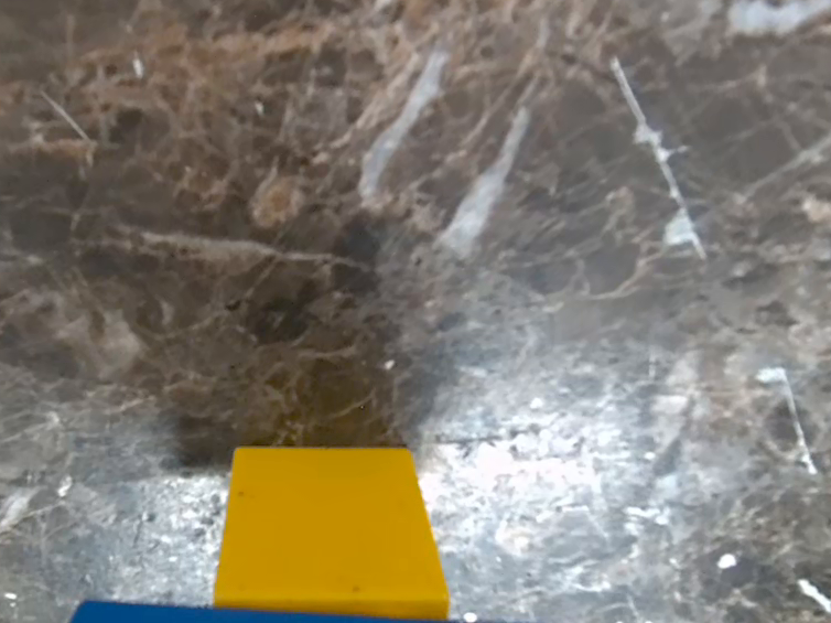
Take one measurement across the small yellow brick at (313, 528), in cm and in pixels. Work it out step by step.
True size ≈ 3.1 cm
Edges: (225, 523), (433, 535)
Apparent size = √((433 − 225)² + (535 − 523)²) = 208 px
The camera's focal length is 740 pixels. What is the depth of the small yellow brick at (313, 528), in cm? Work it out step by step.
Depth = focal length × true size / apparent size = 740 × 3.1 / 208 = 11.0 cm
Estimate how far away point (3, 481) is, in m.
0.135
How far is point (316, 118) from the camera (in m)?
0.115
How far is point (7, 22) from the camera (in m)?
0.110
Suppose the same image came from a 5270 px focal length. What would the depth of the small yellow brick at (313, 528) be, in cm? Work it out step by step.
Depth = focal length × true size / apparent size = 5270 × 3.1 / 208 = 78.5 cm
